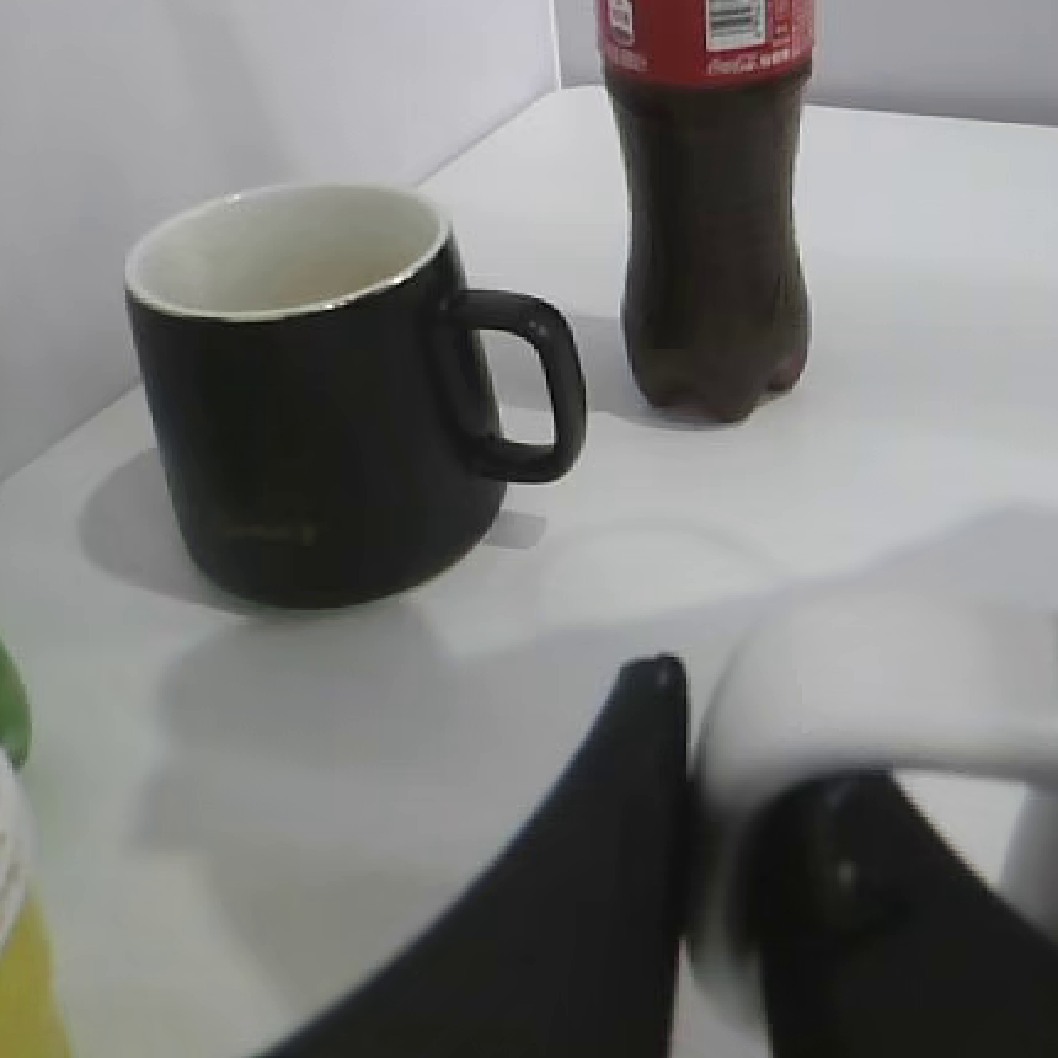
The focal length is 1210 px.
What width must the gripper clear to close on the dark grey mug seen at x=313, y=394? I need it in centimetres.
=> The dark grey mug seen at x=313, y=394: about 10.7 cm.
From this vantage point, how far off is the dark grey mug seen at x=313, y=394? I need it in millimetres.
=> The dark grey mug seen at x=313, y=394 sits about 292 mm away.
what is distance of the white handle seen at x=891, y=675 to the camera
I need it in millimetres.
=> Depth: 89 mm.
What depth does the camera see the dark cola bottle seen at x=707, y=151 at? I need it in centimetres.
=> About 34.5 cm.
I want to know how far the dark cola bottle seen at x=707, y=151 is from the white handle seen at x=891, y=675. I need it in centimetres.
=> Just about 27.4 cm.
